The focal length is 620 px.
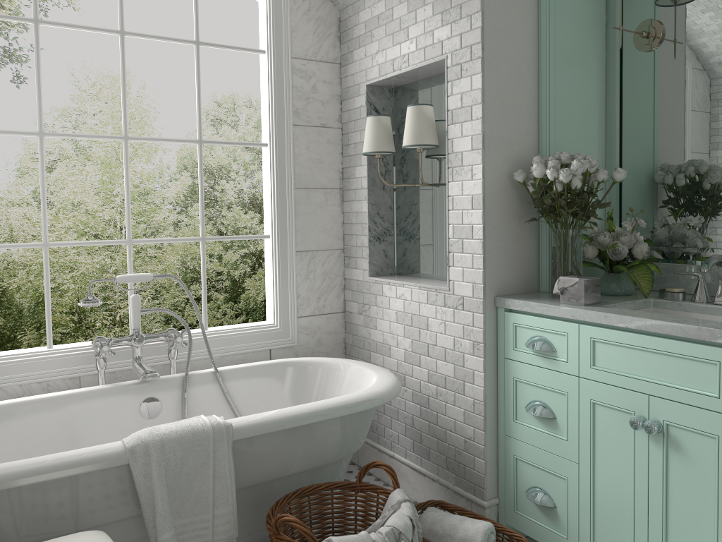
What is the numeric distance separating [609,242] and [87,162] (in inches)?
266

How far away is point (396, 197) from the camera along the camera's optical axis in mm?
3638

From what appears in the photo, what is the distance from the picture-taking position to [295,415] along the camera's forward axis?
2.44 meters

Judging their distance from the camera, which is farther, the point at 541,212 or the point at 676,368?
the point at 541,212

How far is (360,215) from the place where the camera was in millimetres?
3635

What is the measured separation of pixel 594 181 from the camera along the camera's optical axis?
2676 mm

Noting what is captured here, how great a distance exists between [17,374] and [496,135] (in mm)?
2454

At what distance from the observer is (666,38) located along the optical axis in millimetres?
2856

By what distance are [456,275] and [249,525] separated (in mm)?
1401

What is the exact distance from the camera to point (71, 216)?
7.66 m

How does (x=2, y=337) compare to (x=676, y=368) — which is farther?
(x=2, y=337)

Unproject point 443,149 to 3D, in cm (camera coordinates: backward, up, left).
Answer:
(-327, 50, -43)

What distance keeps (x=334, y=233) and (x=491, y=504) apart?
1.73 meters

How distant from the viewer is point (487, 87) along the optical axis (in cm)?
277

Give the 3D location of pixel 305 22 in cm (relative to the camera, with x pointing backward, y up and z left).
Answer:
(-362, 129, 32)

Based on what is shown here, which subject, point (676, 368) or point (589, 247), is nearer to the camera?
point (676, 368)

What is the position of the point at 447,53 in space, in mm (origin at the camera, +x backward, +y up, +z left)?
(-2942, 901, -407)

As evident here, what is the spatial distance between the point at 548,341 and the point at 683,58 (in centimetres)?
142

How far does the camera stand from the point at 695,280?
2.78 m

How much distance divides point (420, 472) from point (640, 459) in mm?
1300

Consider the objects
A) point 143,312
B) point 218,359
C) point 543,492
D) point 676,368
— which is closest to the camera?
point 676,368

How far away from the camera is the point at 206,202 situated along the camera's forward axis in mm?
8561

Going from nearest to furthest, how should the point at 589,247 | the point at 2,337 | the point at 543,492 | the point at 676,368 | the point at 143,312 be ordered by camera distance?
the point at 676,368 < the point at 543,492 < the point at 589,247 < the point at 143,312 < the point at 2,337
